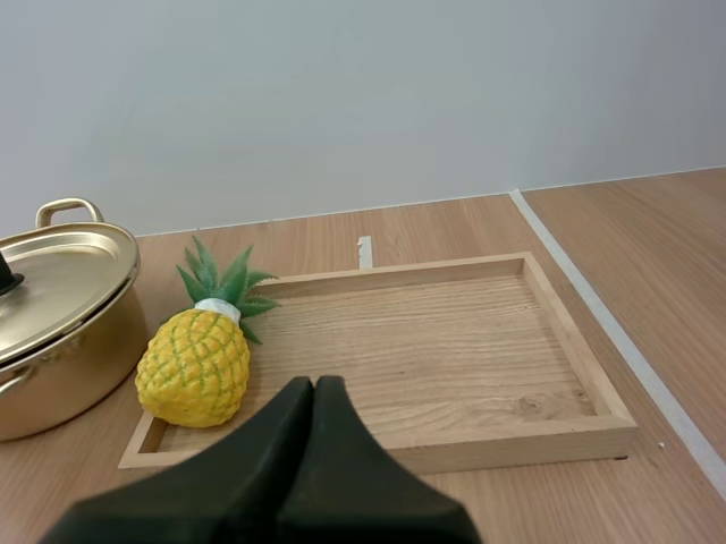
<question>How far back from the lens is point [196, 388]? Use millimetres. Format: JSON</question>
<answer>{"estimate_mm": 226}</answer>
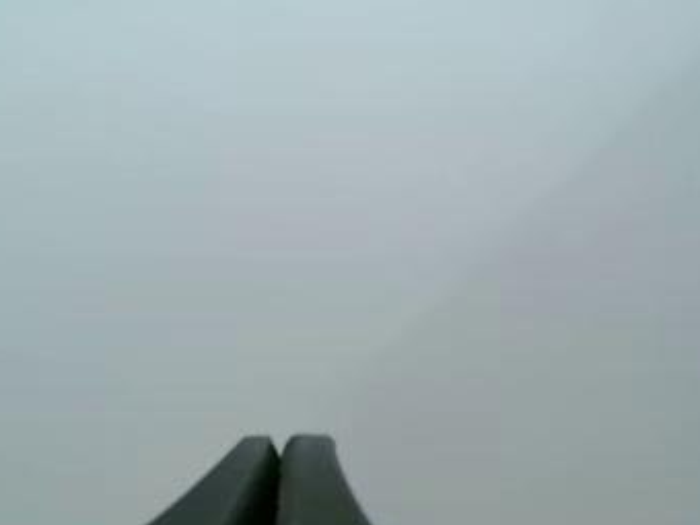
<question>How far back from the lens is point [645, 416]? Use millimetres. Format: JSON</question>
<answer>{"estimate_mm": 467}</answer>
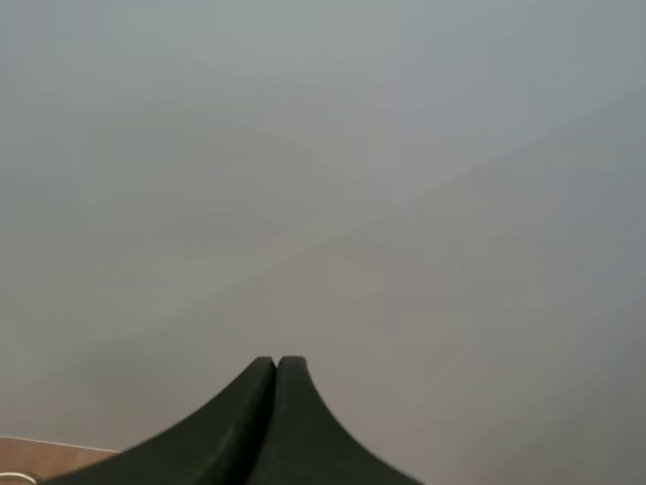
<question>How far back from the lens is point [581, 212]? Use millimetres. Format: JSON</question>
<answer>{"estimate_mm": 342}</answer>
